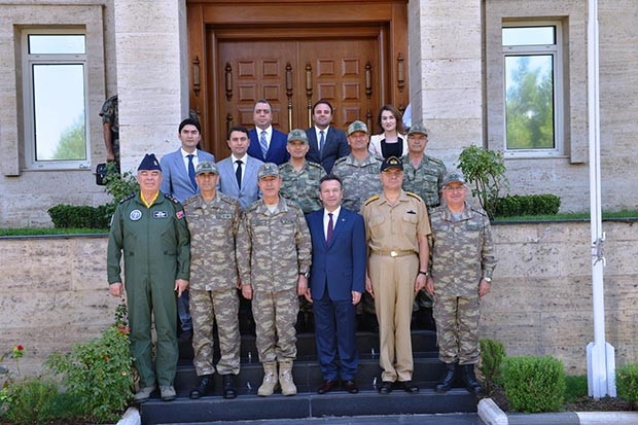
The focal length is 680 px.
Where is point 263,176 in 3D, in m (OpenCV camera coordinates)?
(-0.47, -0.31, 5.79)

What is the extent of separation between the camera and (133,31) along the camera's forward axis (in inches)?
293

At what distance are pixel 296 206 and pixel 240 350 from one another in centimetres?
144

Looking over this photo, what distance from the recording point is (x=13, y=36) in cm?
984

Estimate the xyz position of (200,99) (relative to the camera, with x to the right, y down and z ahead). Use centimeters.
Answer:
(-153, -145, 870)

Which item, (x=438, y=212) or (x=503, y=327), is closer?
(x=438, y=212)

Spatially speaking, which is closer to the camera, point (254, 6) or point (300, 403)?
point (300, 403)

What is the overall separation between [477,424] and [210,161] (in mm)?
3326

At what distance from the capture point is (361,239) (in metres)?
5.83

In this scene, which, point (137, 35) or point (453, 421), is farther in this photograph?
point (137, 35)

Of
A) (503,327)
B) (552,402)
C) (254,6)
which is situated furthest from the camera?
(254,6)

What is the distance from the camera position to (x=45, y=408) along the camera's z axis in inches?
228

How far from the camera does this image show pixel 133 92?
7461 millimetres

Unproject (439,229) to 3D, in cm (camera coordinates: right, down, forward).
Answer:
(105, 15, 589)

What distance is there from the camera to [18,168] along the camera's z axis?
9.91 meters

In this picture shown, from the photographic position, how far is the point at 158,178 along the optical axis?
5875 millimetres

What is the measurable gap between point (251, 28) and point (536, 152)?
4775 millimetres

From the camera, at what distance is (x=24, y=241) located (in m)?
6.78

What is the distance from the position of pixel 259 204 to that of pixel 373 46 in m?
4.32

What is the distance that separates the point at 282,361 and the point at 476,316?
173 cm

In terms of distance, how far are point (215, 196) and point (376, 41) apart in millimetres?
4413

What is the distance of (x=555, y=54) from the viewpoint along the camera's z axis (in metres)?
10.5

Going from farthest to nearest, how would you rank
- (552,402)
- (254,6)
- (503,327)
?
(254,6)
(503,327)
(552,402)
